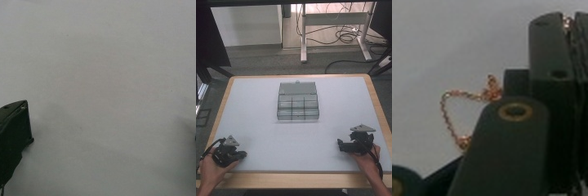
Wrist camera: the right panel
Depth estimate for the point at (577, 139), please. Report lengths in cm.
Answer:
9
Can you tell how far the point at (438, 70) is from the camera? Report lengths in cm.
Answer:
11
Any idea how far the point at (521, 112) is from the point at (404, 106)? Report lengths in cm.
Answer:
4
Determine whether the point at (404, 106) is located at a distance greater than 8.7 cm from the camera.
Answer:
yes
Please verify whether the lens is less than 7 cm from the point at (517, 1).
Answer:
no
